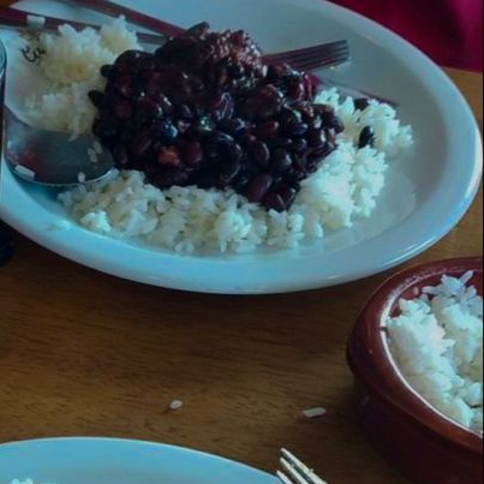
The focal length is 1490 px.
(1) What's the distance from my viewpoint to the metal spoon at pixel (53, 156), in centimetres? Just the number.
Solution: 67.6
